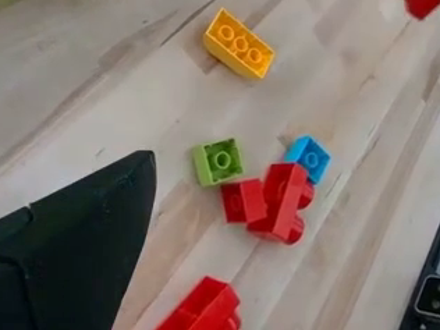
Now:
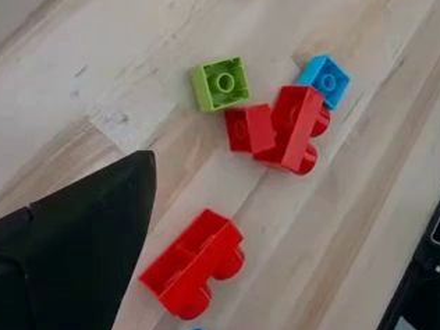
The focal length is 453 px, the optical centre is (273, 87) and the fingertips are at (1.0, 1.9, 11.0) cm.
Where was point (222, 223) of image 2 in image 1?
[221, 287]
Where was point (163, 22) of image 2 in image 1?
[169, 110]
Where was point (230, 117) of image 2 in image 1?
[226, 192]
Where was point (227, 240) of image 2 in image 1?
[226, 302]
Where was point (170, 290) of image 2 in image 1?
out of view
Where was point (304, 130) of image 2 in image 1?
[291, 202]
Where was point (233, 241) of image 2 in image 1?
[231, 304]
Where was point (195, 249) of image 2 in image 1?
[197, 312]
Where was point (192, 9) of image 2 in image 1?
[194, 98]
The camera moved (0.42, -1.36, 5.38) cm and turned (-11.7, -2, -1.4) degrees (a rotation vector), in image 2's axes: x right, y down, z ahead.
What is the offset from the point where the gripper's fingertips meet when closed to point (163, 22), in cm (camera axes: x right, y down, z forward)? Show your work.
Match in image 1: (169, 110)
Lens distortion: small
With the camera's turn undone = (169, 110) rotated by (11.7, 2, 1.4) degrees = (185, 15)
Disparity in x = 185 - 163 = 22 px
Pixels from centre = 185 - 273 = -88 px
Depth = (focal length * move right - pixels from centre * move ahead) / disparity = (453 * 0.42 - (-88) * 5.38) / 22 = (190.26 - (-473.44)) / 22 = 663.7 / 22 = 30.2 cm
Right of the camera = (x - centre x) * depth / focal length = (163 - 273) * 30.2 / 453 = -7.3 cm
Down from the camera = (y - centre y) * depth / focal length = (22 - 87) * 30.2 / 453 = -4.3 cm
Offset = (right, down, depth) - fingertips = (-7.3, -4.3, 30.2) - (1.0, 1.9, 11.0) = (-8.3, -6.2, 19.2) cm
Would the fingertips close on that exact spot? no
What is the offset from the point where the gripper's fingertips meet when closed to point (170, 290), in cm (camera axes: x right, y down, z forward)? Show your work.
Match in image 1: out of view, so can't triangulate
Depth: about 26.5 cm
Right of the camera = (x - centre x) * depth / focal length = (170 - 273) * 26.5 / 453 = -6.0 cm
Down from the camera = (y - centre y) * depth / focal length = (290 - 87) * 26.5 / 453 = 11.9 cm
Offset = (right, down, depth) - fingertips = (-6.0, 11.9, 26.5) - (1.0, 1.9, 11.0) = (-7.0, 10.0, 15.5) cm
Would the fingertips close on that exact spot? no
